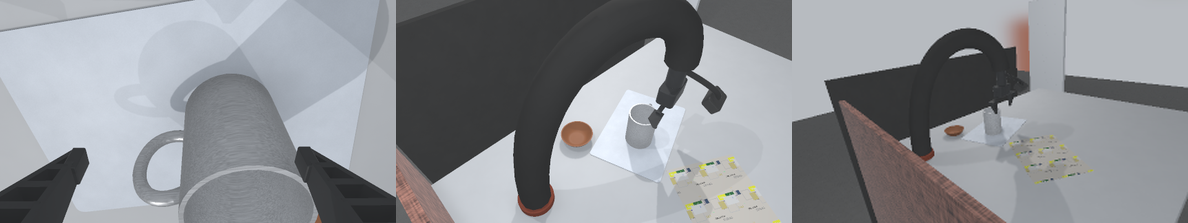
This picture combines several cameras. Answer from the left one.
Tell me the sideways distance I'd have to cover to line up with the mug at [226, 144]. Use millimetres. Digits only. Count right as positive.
+19

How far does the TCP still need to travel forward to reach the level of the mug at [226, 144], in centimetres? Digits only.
1.6

